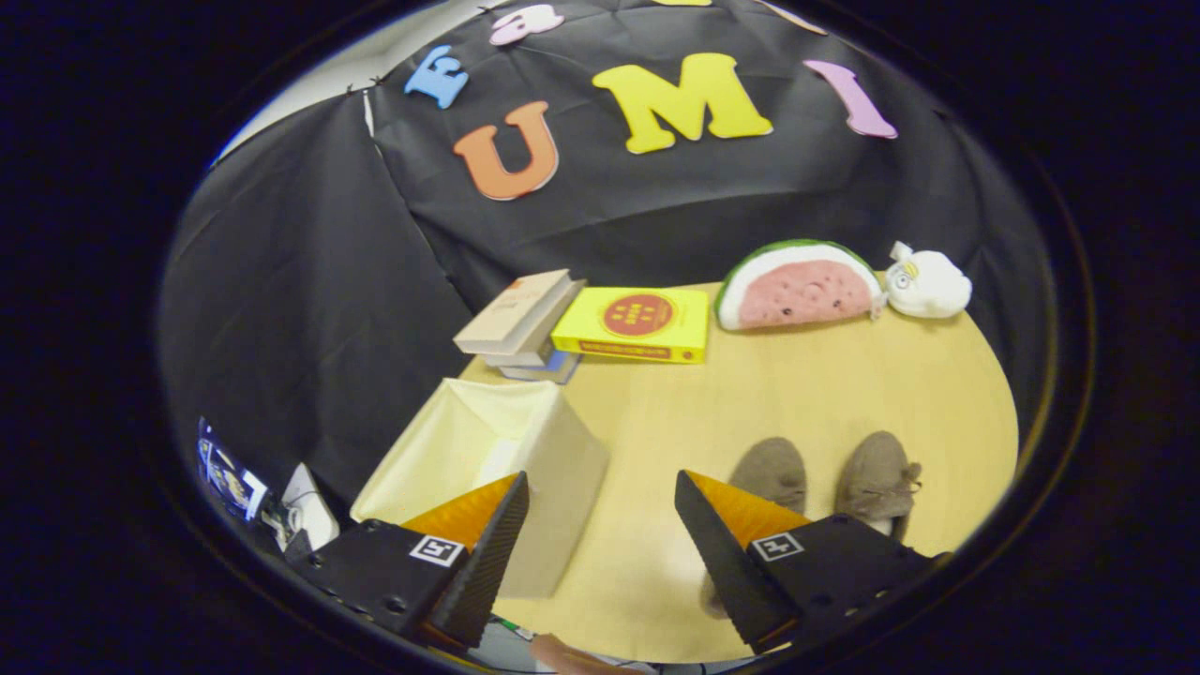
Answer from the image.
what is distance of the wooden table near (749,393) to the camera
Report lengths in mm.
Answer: 393 mm.
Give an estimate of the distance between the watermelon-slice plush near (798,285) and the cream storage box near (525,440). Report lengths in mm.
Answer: 454 mm.
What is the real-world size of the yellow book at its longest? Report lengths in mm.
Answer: 268 mm.
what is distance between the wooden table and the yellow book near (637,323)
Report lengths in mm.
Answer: 230 mm.
